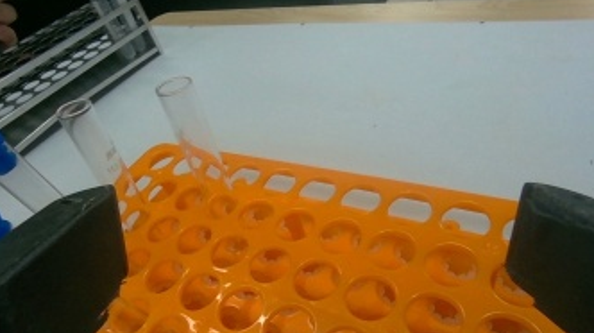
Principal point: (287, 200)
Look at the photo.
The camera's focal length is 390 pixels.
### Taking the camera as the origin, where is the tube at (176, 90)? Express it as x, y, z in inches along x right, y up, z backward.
(-1.7, 1.7, -6.0)

